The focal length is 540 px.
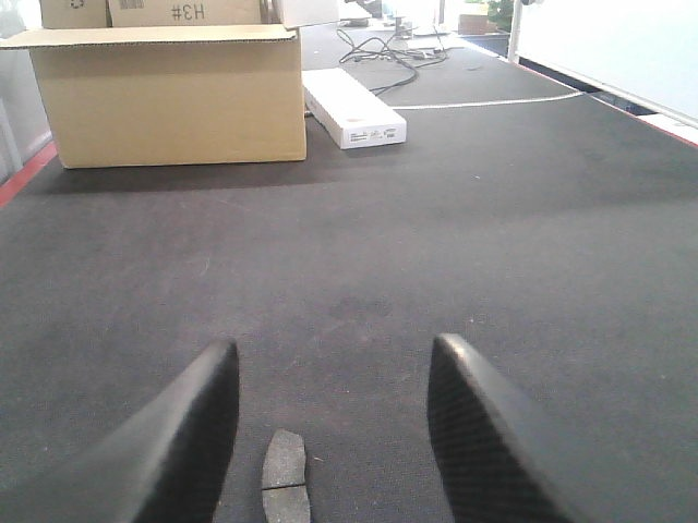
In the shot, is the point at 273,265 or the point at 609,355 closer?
the point at 609,355

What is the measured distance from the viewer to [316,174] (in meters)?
0.962

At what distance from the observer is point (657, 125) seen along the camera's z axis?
1.152m

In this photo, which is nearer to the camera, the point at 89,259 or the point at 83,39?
the point at 89,259

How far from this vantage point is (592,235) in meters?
0.738

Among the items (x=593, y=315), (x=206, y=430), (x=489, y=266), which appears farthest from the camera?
(x=489, y=266)

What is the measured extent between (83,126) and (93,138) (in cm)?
2.5

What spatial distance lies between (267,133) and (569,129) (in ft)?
2.118

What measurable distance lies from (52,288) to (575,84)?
1410 millimetres

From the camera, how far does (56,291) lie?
644mm

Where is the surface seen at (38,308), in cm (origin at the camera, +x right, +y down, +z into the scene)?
(-33.6, 8.1, 61.4)

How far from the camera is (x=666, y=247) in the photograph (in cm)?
70.2

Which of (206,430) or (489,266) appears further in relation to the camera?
(489,266)

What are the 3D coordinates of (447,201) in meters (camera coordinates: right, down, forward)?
(0.177, -0.057, 0.849)

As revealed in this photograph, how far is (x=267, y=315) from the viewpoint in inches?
23.31

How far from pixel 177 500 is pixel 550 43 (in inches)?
71.31

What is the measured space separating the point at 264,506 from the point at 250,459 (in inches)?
2.14

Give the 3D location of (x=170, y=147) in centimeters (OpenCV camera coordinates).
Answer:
(-30.1, -16.4, 98.6)

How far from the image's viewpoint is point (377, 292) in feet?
2.056

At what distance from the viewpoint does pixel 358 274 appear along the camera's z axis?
665 mm

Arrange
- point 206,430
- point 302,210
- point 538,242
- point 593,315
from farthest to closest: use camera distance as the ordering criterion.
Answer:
point 302,210
point 538,242
point 593,315
point 206,430

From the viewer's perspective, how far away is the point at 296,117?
0.978 metres

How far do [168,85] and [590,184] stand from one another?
2.392ft
